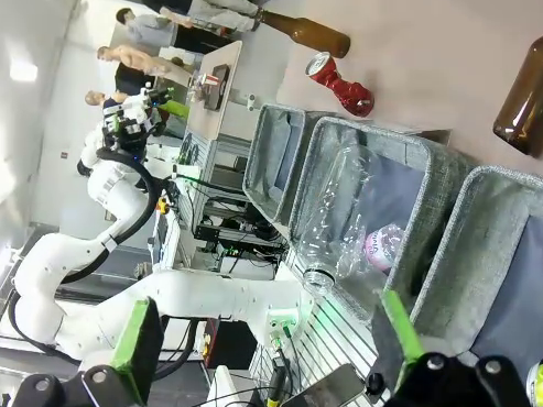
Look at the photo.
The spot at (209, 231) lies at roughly 2440 mm from the camera.
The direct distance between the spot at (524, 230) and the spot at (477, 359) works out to 145 mm.
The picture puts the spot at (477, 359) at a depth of 368 mm.
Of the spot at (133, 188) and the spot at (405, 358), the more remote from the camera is the spot at (133, 188).
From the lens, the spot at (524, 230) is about 351 mm away.
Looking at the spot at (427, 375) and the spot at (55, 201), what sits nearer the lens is the spot at (427, 375).
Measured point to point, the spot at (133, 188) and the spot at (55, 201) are 4940 mm apart.
